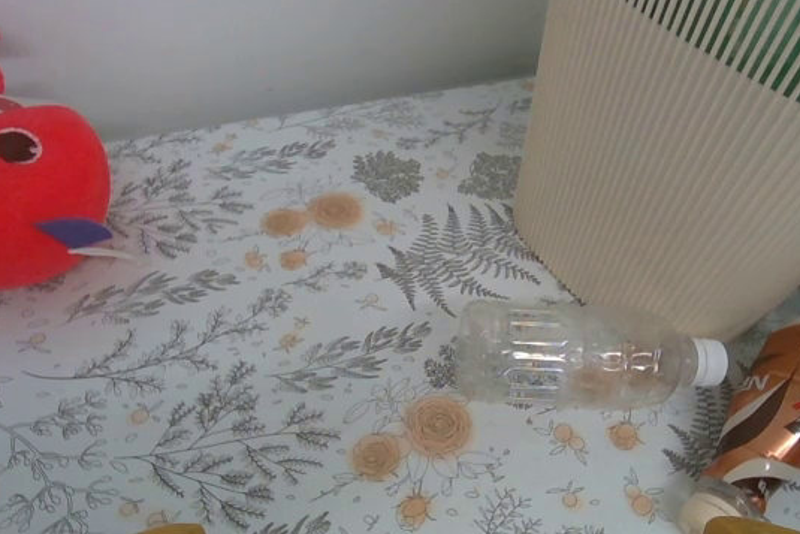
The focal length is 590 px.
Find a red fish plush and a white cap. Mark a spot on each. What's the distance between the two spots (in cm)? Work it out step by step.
Red fish plush: at (38, 157), depth ≈ 33.5 cm
White cap: at (712, 353), depth ≈ 35.8 cm
Offset across the image ≈ 41.3 cm
Depth offset = 35.8 − 33.5 = 2.3 cm
Total distance = √(offset across the image² + depth offset²) = √(41.3² + 2.3²) = 41.4 cm
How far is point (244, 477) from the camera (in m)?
0.33
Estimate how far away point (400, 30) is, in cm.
55.1
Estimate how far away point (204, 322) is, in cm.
38.2
